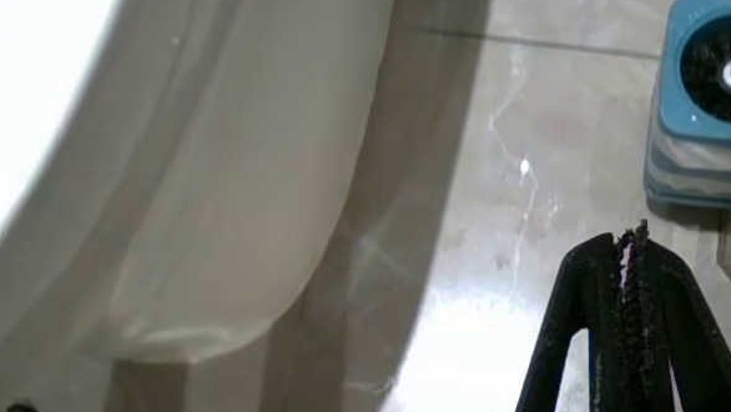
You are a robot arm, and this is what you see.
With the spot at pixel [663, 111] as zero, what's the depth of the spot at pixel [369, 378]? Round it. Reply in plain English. The depth of the spot at pixel [369, 378] minus the depth of the spot at pixel [663, 111] comes out to 0.18 m.
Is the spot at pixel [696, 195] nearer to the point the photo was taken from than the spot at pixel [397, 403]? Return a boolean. true
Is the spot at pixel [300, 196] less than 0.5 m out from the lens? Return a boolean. false
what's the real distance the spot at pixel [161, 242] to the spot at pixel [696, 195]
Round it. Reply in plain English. A string stretched from the spot at pixel [161, 242] to the spot at pixel [696, 195] would measure 0.37 m.
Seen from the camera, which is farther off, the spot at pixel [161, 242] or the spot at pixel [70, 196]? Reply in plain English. As for the spot at pixel [161, 242] and the spot at pixel [70, 196], the farther away is the spot at pixel [161, 242].
